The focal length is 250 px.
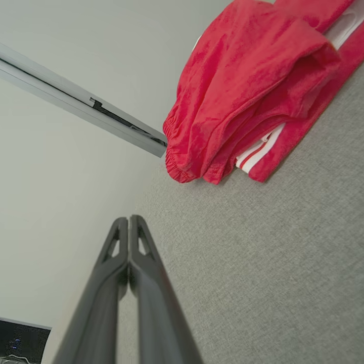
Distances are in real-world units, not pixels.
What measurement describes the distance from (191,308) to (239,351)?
0.057m

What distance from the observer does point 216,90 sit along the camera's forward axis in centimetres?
23.7

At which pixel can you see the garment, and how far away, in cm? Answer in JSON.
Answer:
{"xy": [248, 90], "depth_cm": 21.0}

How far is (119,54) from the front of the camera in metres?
0.619

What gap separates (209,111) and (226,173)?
64 mm

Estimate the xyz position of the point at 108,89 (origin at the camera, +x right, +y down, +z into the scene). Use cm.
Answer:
(-19.0, -24.4, 64.8)

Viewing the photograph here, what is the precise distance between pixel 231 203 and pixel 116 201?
23.52 inches

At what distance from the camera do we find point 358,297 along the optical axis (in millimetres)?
151

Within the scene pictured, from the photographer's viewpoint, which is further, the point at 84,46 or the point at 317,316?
the point at 84,46

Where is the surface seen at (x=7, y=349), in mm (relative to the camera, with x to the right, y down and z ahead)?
(-1129, 1104, 1350)

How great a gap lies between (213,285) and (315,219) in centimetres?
9.6

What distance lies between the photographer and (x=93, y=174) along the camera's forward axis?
73.0cm

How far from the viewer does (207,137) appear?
0.236 meters

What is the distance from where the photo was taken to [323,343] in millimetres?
151

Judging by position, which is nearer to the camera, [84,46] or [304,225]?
[304,225]

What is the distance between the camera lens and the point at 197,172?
265 millimetres

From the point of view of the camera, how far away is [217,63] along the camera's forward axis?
0.269m

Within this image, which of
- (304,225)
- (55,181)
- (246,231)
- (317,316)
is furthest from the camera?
(55,181)
